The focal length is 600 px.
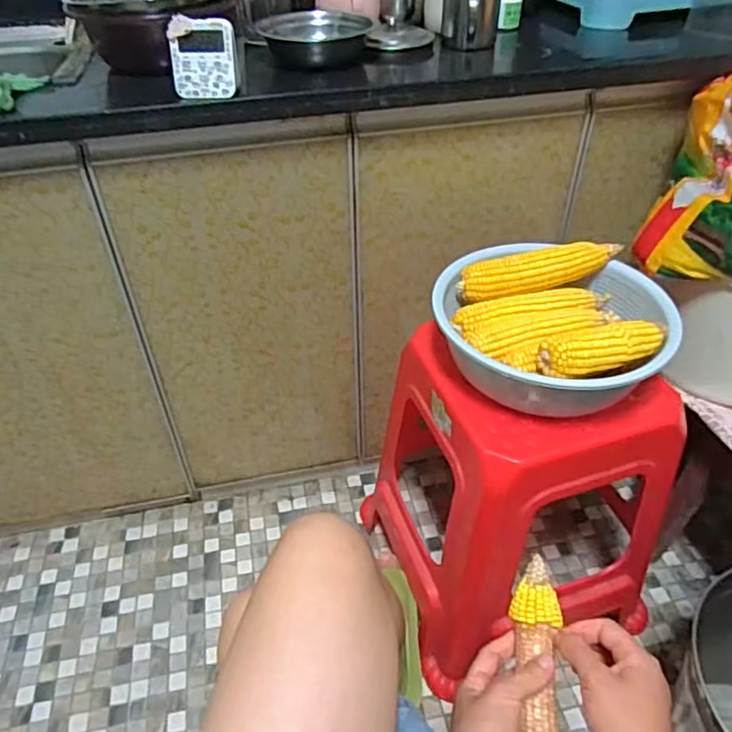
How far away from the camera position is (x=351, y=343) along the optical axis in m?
1.024

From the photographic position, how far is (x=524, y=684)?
0.467 m

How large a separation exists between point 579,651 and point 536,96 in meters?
0.678

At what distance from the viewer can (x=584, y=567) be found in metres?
1.123

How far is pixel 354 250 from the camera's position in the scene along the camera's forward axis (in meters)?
0.906

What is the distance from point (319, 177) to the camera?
2.692ft

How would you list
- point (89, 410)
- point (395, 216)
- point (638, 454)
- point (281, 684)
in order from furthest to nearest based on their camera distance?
point (89, 410) → point (395, 216) → point (638, 454) → point (281, 684)

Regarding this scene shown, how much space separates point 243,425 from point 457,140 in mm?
617

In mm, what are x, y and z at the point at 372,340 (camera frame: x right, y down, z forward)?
(10, -44, 1038)

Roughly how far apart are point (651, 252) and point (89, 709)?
1.078 meters

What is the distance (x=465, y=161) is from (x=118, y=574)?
3.073 feet

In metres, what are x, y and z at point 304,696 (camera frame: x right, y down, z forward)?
(-0.041, 0.220, 0.408)

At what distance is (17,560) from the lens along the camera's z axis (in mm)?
1142

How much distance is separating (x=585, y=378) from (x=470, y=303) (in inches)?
7.80

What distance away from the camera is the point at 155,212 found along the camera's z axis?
2.612 ft

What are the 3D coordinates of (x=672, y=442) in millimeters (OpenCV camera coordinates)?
(395, 97, 790)

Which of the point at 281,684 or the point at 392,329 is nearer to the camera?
the point at 281,684

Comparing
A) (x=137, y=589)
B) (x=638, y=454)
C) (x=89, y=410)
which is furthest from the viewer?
(x=137, y=589)

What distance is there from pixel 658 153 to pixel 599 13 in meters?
0.229

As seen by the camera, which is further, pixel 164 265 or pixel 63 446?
pixel 63 446

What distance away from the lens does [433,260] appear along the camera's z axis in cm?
95.6

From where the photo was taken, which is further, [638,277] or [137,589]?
[137,589]

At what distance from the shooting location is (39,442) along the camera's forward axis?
1001 millimetres
